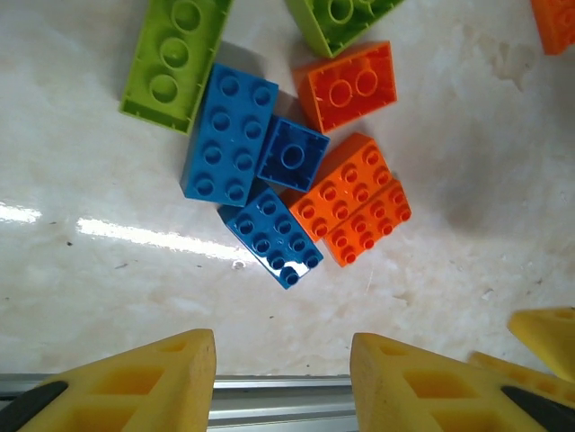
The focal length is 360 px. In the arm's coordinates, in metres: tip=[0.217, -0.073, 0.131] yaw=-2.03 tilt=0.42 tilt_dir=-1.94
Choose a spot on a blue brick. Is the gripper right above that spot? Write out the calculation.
Blue brick: at (226, 141)
Where the gripper would land: (194, 199)
Error right in the picture ≈ 0.014 m
Error up in the picture ≈ 0.035 m
Picture right, in the arm's axes = (cos(yaw), sin(yaw)) = (cos(-2.03), sin(-2.03)) = (-0.443, -0.896)
Picture up, in the arm's axes = (-sin(yaw), cos(yaw)) = (0.896, -0.443)
Move = error right · picture right + error up · picture up = 0.014 · (-0.443, -0.896) + 0.035 · (0.896, -0.443) = (0.025, -0.028) m
Goal = tip + move = (0.217, -0.073) + (0.025, -0.028) = (0.242, -0.101) m
Distance to move = √(0.025² + (-0.028)²) = 0.038 m
Lined up (within 0.02 m)? 0.038 ≥ 0.02, so no
